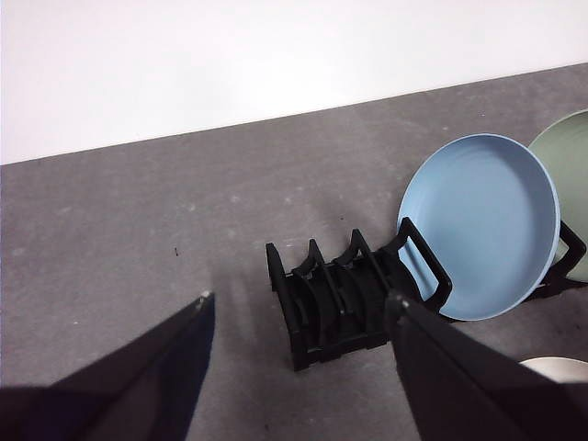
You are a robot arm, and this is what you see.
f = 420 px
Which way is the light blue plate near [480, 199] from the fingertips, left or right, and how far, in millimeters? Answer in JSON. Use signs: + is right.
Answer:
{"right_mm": 202}
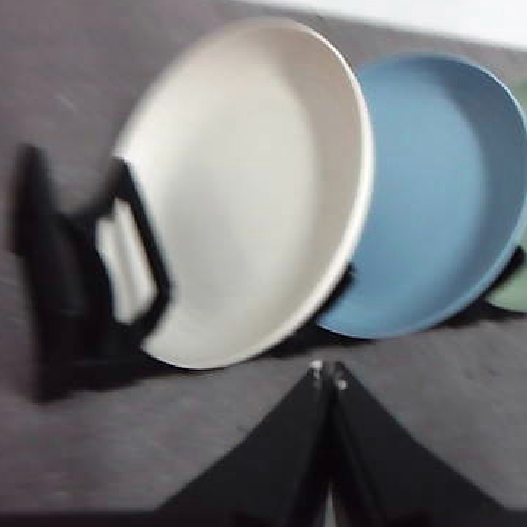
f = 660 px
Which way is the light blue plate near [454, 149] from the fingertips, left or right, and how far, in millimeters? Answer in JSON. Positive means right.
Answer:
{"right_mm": 86}
